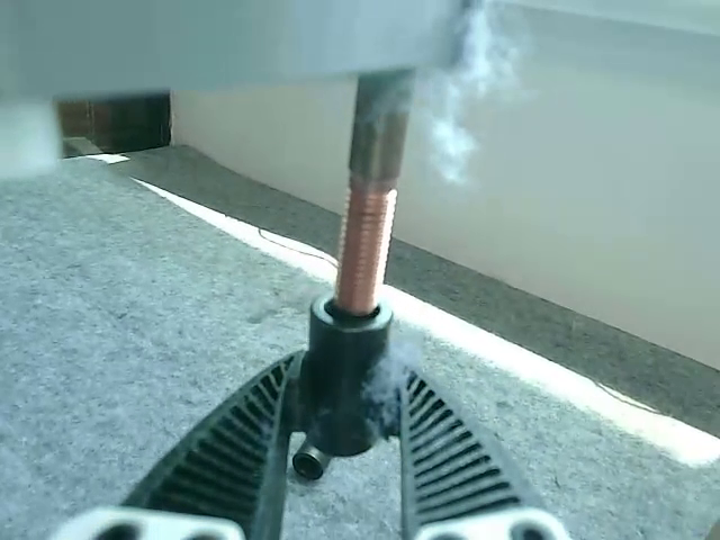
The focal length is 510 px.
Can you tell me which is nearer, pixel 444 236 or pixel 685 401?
pixel 685 401

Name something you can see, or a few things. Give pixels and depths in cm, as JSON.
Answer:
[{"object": "dark sleeve", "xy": [348, 338], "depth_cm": 10.3}, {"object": "spare sleeve", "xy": [309, 460], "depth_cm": 26.3}]

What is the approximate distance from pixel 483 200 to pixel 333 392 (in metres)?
0.42

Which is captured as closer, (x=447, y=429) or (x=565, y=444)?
(x=447, y=429)

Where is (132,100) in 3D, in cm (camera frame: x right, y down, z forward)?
(-33.5, -23.7, 70.8)

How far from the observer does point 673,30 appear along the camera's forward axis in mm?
367

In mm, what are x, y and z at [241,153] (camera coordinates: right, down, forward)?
(-178, -158, 686)

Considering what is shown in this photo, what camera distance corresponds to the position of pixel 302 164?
627 mm

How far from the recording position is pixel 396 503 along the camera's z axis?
262 millimetres

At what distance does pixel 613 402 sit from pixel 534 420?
7.2 centimetres

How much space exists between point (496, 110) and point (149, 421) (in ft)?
1.24

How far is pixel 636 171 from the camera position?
0.41m

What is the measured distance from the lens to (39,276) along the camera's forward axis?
39.9 cm

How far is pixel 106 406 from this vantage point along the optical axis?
0.29 meters

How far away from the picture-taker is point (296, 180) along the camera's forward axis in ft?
2.10

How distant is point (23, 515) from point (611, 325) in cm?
44.8

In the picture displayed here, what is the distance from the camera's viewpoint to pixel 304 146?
24.25 inches

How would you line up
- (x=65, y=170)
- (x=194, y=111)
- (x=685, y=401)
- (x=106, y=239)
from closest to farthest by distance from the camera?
(x=685, y=401), (x=106, y=239), (x=65, y=170), (x=194, y=111)
